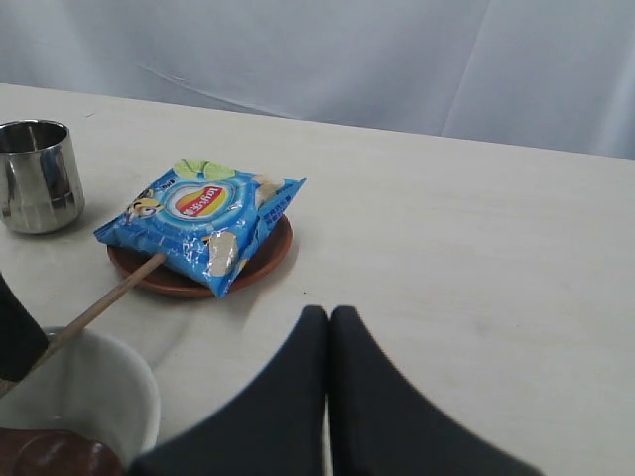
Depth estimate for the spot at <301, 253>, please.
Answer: The depth is 44.6 cm.
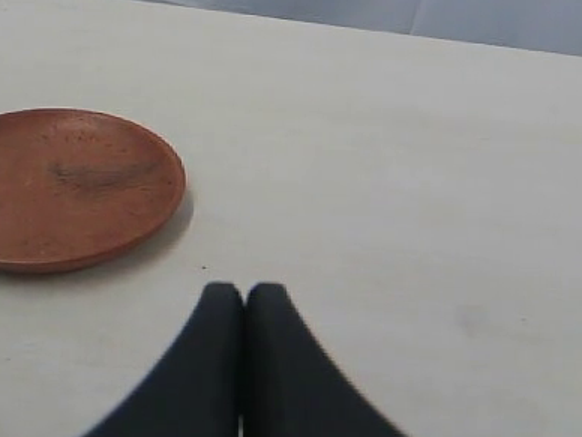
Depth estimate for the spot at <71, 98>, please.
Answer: The depth is 51.4 cm.
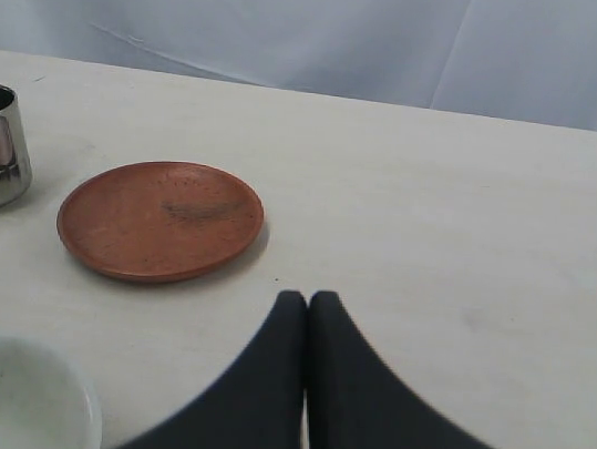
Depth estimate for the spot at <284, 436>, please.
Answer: The depth is 6.5 cm.
